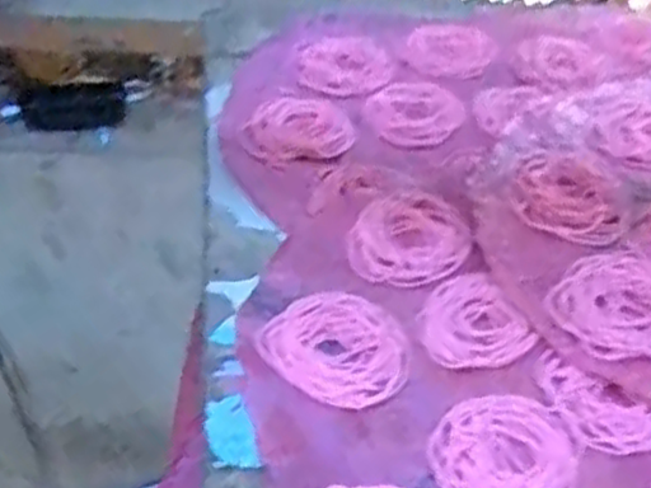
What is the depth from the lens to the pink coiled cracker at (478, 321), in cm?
50.6
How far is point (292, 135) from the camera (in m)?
0.60
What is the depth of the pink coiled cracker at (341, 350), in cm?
48.4
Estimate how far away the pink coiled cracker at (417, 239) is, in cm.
54.7
